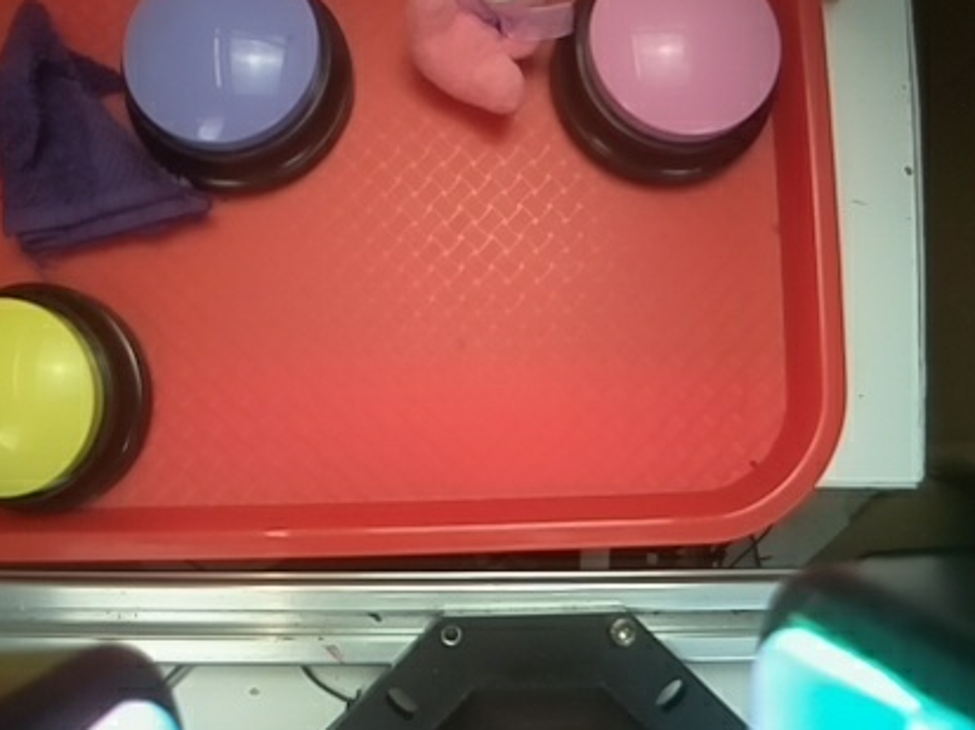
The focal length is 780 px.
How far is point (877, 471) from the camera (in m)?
0.307
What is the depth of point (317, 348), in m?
0.298
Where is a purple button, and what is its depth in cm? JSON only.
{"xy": [223, 36], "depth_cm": 26.3}
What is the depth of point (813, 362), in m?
0.296
